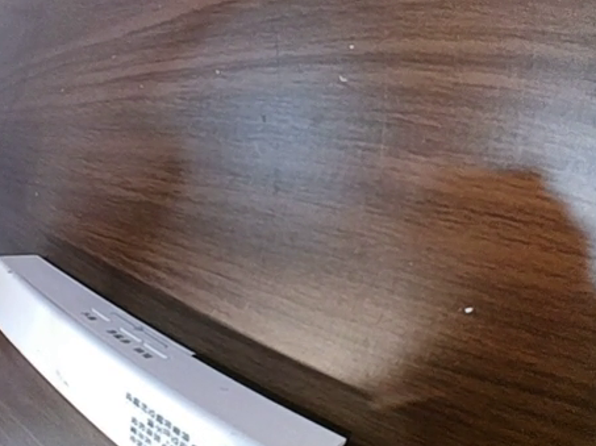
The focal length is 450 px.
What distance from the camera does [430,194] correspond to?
0.306 ft

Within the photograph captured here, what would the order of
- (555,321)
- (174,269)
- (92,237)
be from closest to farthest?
(555,321), (174,269), (92,237)

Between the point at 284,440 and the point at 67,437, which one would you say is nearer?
the point at 284,440

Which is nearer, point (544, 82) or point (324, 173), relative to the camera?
point (544, 82)

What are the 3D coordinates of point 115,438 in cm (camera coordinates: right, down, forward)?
(-5.0, 6.0, 10.7)

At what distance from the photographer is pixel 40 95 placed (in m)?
0.178

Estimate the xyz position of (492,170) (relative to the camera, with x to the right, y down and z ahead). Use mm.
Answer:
(40, -11, 86)

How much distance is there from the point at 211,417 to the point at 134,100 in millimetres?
106

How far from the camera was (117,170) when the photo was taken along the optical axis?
0.145m

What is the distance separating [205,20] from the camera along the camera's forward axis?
0.415 feet

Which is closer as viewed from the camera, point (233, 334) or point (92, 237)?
point (233, 334)

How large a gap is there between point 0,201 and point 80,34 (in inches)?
3.93

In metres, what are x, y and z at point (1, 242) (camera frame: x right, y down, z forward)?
(-0.153, 0.009, 0.196)

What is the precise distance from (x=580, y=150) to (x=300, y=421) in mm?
86

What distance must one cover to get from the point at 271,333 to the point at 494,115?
0.245 feet

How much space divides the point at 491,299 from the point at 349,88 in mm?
57

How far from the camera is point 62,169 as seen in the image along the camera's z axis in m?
0.164

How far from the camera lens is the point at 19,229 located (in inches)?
7.24

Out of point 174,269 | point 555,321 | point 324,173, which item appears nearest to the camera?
point 555,321

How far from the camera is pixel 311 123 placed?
0.354 feet

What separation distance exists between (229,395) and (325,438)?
0.086 feet

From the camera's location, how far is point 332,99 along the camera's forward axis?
105mm

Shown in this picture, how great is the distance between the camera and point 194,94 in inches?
5.02
